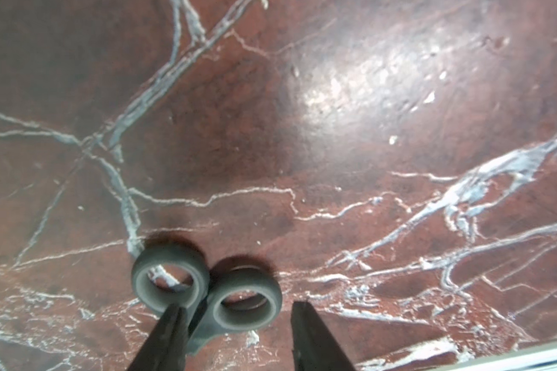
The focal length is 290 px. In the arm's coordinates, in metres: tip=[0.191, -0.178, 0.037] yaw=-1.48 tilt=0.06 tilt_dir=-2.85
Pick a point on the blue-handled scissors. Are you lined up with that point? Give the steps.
Blue-handled scissors: at (214, 317)
Going straight down, the gripper lands at: (237, 247)
Offset right in the picture ≈ -0.011 m
Offset up in the picture ≈ -0.036 m
Picture right, in the arm's axes = (cos(yaw), sin(yaw)) = (cos(-1.48), sin(-1.48)) = (0.091, -0.996)
Picture up, in the arm's axes = (-sin(yaw), cos(yaw)) = (0.996, 0.091)
Move = offset right × picture right + offset up × picture up = -0.011 × (0.091, -0.996) + (-0.036) × (0.996, 0.091) = (-0.037, 0.008) m
New position = tip + move = (0.191, -0.178) + (-0.037, 0.008) = (0.154, -0.170) m
Distance to move = √((-0.037)² + 0.008²) = 0.038 m
Lined up (within 0.02 m)? 0.038 ≥ 0.02, so no
